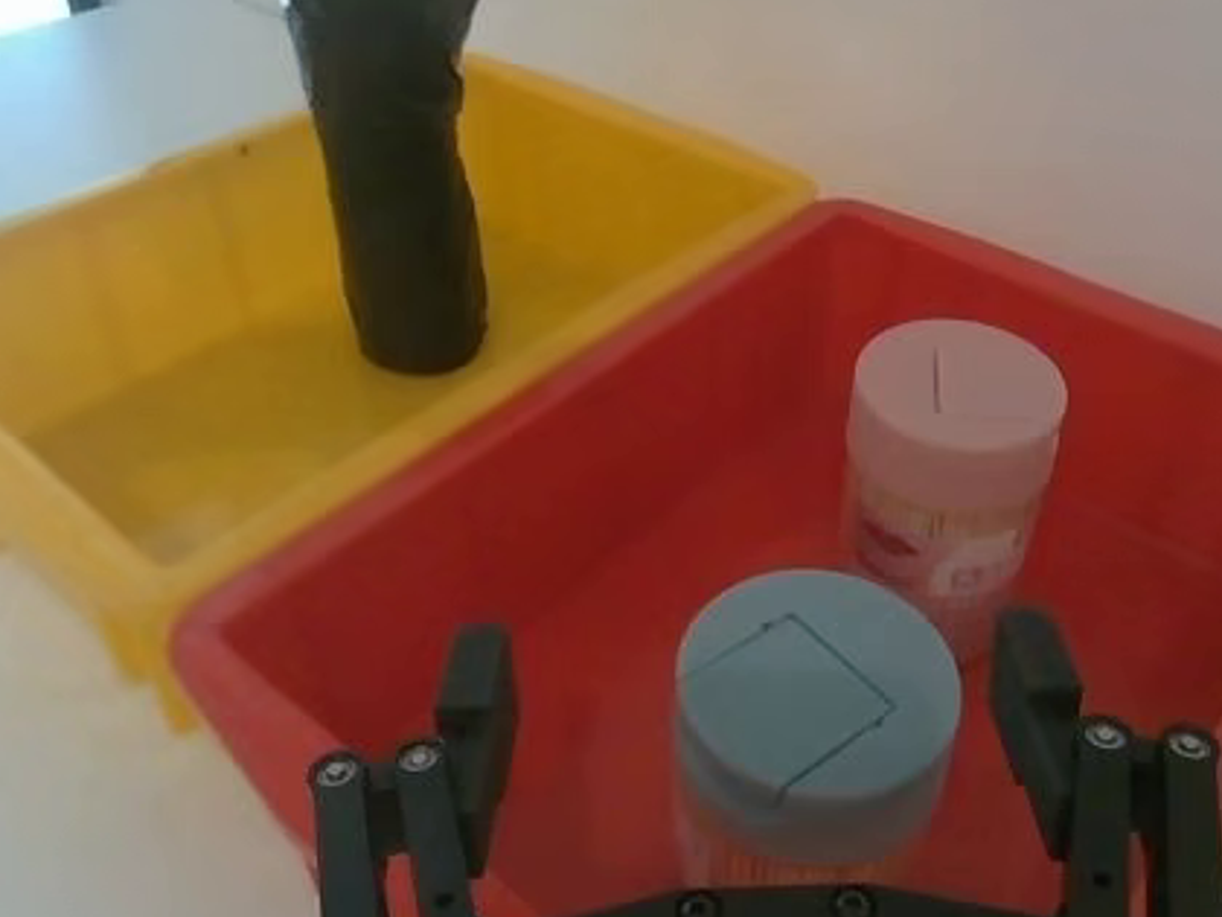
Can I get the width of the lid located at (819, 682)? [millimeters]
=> That'd be about 47 millimeters.
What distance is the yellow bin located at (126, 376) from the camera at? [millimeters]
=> It's roughly 385 millimeters from the lens.
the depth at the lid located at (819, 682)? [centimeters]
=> The camera is 19.5 centimeters from the lid located at (819, 682).
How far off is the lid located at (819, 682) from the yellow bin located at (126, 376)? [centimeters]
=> approx 29.1 centimeters
